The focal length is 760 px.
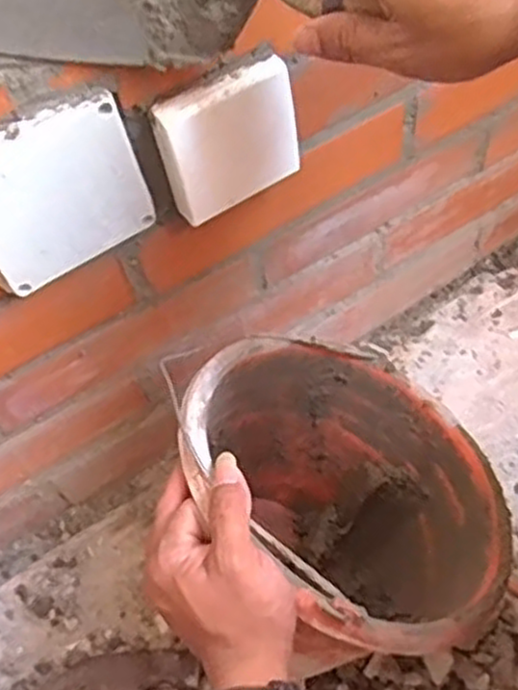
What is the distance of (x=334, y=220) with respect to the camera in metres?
0.62

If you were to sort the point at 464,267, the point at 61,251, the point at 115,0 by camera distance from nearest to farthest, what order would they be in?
the point at 115,0 < the point at 61,251 < the point at 464,267

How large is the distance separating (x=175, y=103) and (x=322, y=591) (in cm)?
29.0

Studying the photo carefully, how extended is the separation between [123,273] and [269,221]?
0.12 metres

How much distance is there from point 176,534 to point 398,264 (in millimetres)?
391

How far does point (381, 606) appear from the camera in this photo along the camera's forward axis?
566mm

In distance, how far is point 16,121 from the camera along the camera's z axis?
0.41 metres

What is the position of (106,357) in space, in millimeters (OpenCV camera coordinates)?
(-115, 9, 577)

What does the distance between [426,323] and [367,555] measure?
10.29 inches

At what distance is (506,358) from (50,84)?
50.7cm

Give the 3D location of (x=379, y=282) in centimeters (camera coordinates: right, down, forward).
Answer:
(11.7, -6.1, 72.6)

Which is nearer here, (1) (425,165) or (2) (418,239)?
(1) (425,165)

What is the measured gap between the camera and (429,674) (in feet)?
1.87

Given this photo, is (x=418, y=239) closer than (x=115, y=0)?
No

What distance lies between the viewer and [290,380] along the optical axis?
58.9cm

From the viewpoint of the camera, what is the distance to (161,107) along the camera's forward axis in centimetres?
44.2

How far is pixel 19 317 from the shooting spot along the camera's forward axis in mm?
505

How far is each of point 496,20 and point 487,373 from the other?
47.3 cm

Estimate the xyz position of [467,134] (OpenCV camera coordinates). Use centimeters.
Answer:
(17.4, -17.6, 62.3)

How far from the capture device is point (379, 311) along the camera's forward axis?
755mm

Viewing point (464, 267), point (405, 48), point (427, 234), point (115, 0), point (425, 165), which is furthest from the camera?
point (464, 267)

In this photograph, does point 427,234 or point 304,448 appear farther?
point 427,234

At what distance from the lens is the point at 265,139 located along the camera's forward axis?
1.575 feet
